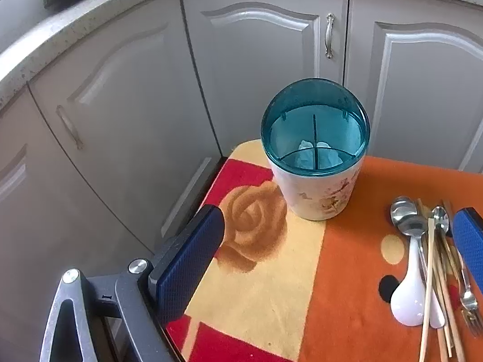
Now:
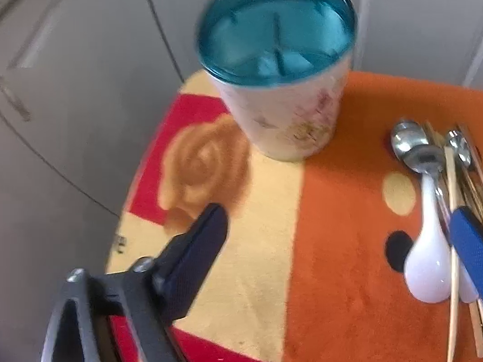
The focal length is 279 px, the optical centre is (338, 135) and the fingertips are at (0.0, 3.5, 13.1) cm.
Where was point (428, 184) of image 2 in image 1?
[414, 244]
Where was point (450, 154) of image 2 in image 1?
[432, 224]
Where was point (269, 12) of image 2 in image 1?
[309, 113]
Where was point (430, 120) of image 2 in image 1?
[421, 197]
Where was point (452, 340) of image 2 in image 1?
[422, 354]
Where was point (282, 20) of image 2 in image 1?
[317, 120]
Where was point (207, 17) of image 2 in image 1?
[267, 115]
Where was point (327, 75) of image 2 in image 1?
[349, 169]
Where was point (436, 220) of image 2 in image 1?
[417, 270]
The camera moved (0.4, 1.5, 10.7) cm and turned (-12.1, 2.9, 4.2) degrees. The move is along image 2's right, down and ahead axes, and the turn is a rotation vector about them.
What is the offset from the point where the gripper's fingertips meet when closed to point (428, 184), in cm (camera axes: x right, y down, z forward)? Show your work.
In image 1: (414, 244)
Lens distortion: too large to triangulate
Estimated depth: about 24.4 cm
Right of the camera: about 8.4 cm
Down from the camera: about 4.5 cm
Offset = (right, down, depth) - fingertips = (8.4, 4.5, 24.4) - (0.0, 3.5, 13.1) = (8.4, 1.0, 11.3) cm
Between the fingers? no
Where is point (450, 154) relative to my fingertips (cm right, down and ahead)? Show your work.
In image 1: (432, 224)
Lens distortion: too large to triangulate
Estimated depth: about 24.8 cm
Right of the camera: about 10.7 cm
Down from the camera: about 1.8 cm
Offset = (right, down, depth) - fingertips = (10.7, 1.8, 24.8) - (0.0, 3.5, 13.1) = (10.7, -1.7, 11.7) cm
Between the fingers? no
